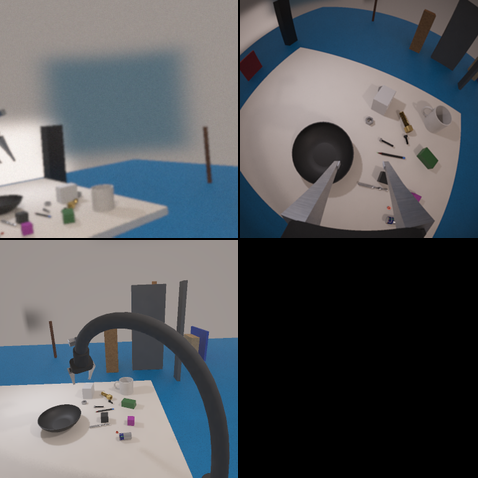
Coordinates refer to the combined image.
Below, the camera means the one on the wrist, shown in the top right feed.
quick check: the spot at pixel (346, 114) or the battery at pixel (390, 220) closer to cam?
The battery at pixel (390, 220)
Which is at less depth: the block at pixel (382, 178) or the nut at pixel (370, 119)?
The block
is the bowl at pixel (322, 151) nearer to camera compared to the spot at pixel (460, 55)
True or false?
True
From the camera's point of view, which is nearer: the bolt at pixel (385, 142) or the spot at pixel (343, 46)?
The bolt at pixel (385, 142)
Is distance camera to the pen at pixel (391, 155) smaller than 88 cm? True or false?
True
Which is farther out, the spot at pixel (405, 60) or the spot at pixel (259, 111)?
The spot at pixel (405, 60)
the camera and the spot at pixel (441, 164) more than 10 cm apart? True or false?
True
